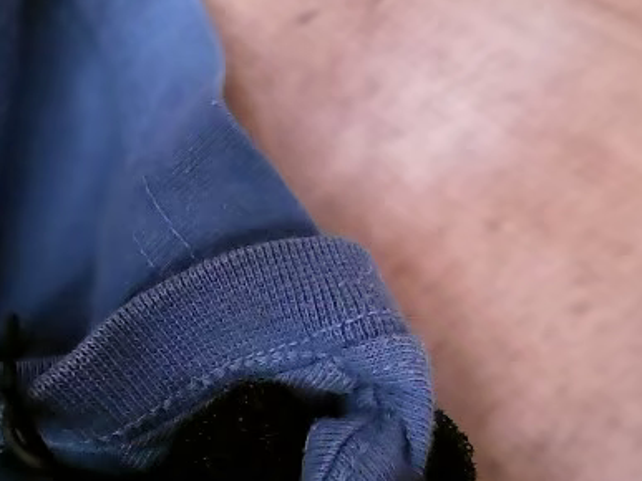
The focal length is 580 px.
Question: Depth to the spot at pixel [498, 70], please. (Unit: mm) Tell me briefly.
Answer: The spot at pixel [498, 70] sits 148 mm from the camera.

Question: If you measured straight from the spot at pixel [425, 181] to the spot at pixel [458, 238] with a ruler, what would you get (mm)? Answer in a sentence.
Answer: The segment joining the spot at pixel [425, 181] and the spot at pixel [458, 238] has a length of 17 mm.

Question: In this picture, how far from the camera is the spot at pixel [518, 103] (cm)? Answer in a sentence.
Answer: The distance between the lens and the spot at pixel [518, 103] is 14.5 cm.

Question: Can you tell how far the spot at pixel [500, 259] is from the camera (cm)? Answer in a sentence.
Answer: The distance from the camera to the spot at pixel [500, 259] is 13.8 cm.

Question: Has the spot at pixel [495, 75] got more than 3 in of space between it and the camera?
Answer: yes

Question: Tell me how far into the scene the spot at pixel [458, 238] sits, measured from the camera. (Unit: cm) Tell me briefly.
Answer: The depth of the spot at pixel [458, 238] is 14.2 cm.

